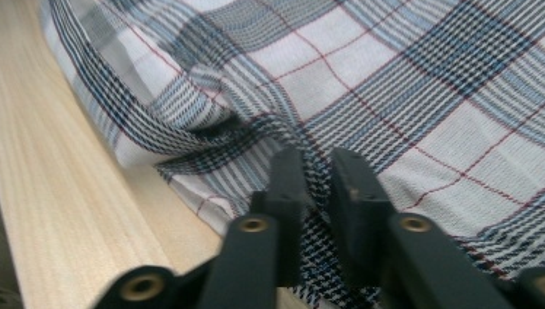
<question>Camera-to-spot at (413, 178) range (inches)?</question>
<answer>Judging by eye, the spot at (413, 178) is 4.0 in from the camera.</answer>
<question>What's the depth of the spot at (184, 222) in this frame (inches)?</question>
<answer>The camera's distance to the spot at (184, 222) comes out to 4.9 in.</answer>
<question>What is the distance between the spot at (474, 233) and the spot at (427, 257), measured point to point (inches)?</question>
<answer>The spot at (474, 233) and the spot at (427, 257) sit about 1.6 in from each other.</answer>
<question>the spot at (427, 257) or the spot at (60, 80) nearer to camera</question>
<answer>The spot at (427, 257) and the spot at (60, 80) differ in depth, and the closer of them is the spot at (427, 257).</answer>
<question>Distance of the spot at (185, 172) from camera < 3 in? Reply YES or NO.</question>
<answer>NO</answer>
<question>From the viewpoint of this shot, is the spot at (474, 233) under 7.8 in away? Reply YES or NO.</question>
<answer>YES</answer>
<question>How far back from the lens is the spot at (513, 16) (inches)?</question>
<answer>The camera sees the spot at (513, 16) at a depth of 5.2 in.</answer>
